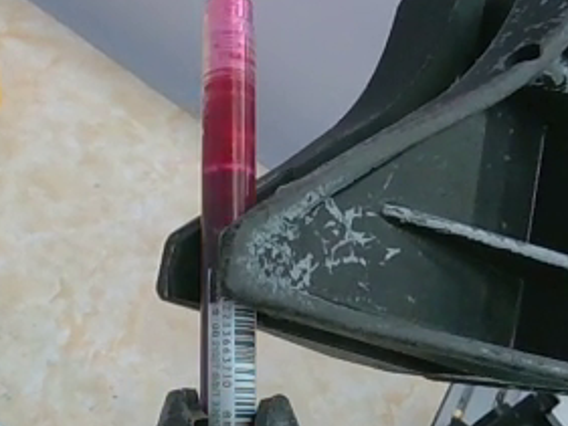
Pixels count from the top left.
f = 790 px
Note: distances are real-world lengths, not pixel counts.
**What is the distance between the spot at pixel [528, 400] and the spot at pixel [35, 99], measured point to point? Use a full sentence.**
The distance from the spot at pixel [528, 400] to the spot at pixel [35, 99] is 514mm.

**I'd like to know the distance between the spot at pixel [29, 128] and the spot at pixel [391, 164]. Use a full sentence.**
The distance of the spot at pixel [29, 128] from the spot at pixel [391, 164] is about 627mm.

**Depth reading at the spot at pixel [35, 99]? Use a full sentence.**
Judging by eye, the spot at pixel [35, 99] is 749mm from the camera.

**Tell me if the spot at pixel [29, 128] is beyond 1000mm from the camera. Write 1 for yes and 0 for no.**
0

**If you stretched a string from the spot at pixel [427, 31] straight to the spot at pixel [312, 378], how long would it be? Use a full sentence.**
Measured in 3D, the distance from the spot at pixel [427, 31] to the spot at pixel [312, 378] is 478mm.

**Which would the camera see as farther away: the spot at pixel [427, 31] or the spot at pixel [312, 378]? Use a full sentence.**
Seen from the camera, of the spot at pixel [427, 31] and the spot at pixel [312, 378] the further one is the spot at pixel [312, 378].

**please estimate depth for the spot at pixel [552, 235]
Use a full sentence.**
Measured from the camera, the spot at pixel [552, 235] is 169mm away.

**what depth is the spot at pixel [528, 400] at
Use a full sentence.**
The spot at pixel [528, 400] sits 503mm from the camera.

